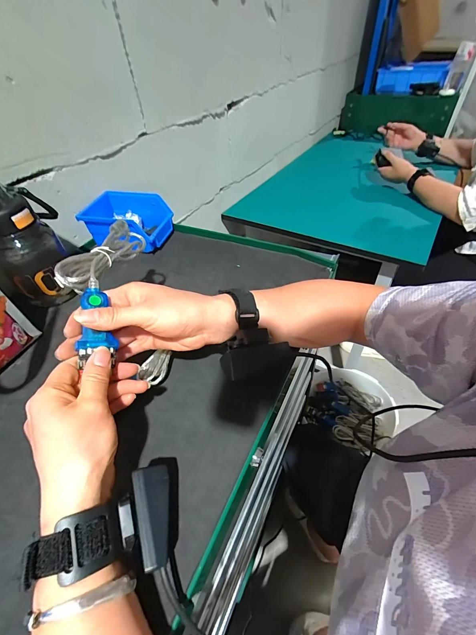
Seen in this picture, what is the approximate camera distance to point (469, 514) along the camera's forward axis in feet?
0.57

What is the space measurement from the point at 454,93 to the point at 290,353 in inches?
59.05

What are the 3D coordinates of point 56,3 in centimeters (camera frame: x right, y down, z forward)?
(-27.2, -46.8, 47.5)

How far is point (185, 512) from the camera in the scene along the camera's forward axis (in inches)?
9.63

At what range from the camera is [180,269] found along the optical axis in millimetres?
522

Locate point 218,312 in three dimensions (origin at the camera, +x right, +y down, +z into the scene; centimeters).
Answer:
(-1.9, -0.3, 28.9)

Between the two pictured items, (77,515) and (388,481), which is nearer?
(77,515)

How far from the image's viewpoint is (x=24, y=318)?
398mm

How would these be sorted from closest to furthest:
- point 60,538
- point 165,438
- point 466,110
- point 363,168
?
1. point 60,538
2. point 165,438
3. point 363,168
4. point 466,110

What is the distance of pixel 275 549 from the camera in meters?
0.88

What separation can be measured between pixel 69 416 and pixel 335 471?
1.945 feet

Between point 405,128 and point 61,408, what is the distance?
131.5cm

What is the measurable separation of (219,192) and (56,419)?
33.19 inches

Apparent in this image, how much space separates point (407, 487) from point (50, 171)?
67.4 cm

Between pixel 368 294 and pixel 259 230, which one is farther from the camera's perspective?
pixel 259 230

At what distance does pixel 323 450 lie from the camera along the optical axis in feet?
2.04

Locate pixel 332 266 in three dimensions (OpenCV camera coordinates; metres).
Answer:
(0.157, -0.081, 0.477)

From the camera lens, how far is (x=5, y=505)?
10.42 inches

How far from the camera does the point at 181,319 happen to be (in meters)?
0.27

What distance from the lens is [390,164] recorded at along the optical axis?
36.45 inches

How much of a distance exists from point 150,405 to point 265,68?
1135 mm

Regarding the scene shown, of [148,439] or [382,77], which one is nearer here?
[148,439]

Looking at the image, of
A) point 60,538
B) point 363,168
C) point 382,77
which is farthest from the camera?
point 382,77
